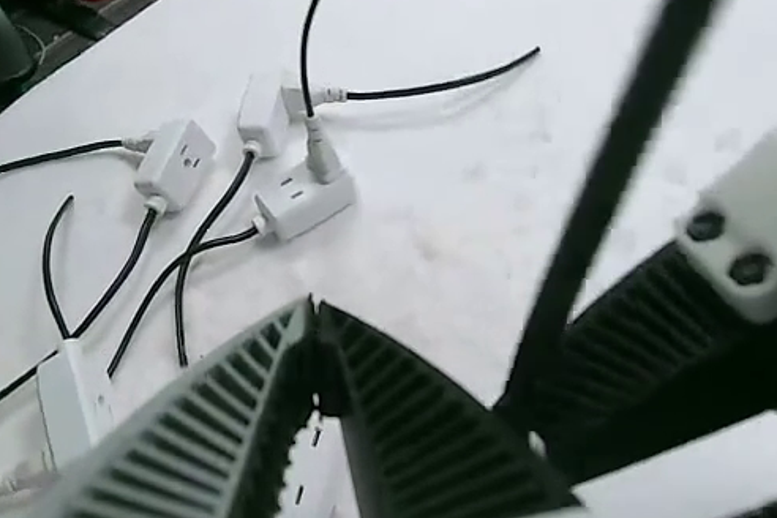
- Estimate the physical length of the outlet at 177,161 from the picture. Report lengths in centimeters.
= 4.9
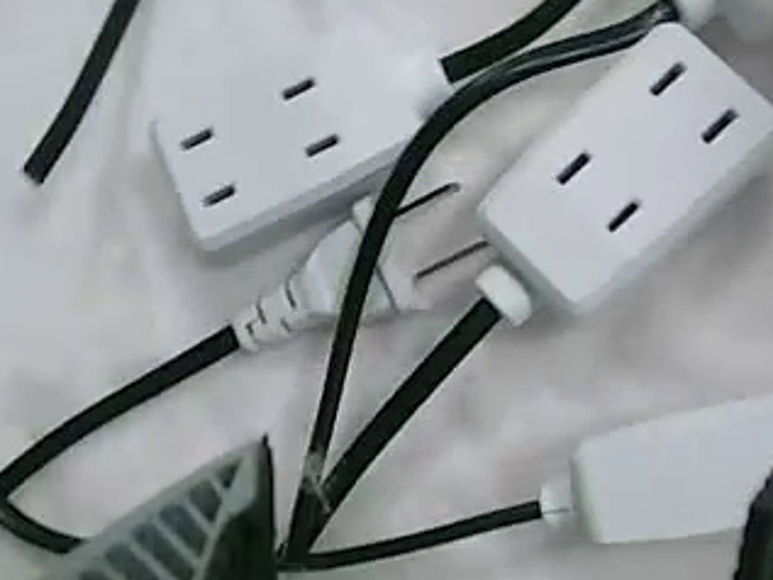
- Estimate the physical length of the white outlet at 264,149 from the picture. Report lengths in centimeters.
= 5.6
